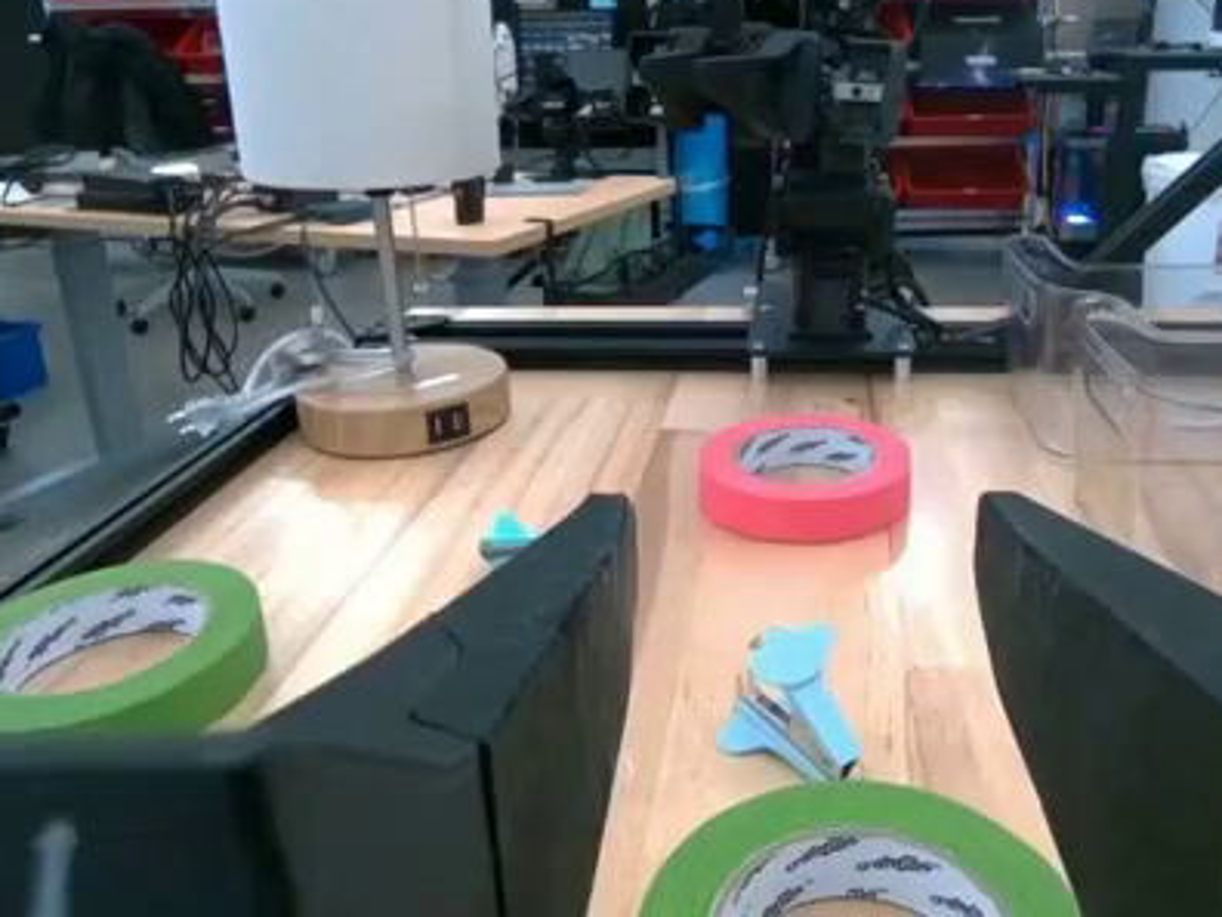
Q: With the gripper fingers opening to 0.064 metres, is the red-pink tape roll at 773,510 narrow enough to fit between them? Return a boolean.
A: false
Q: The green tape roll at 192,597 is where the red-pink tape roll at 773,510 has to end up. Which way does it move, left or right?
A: left
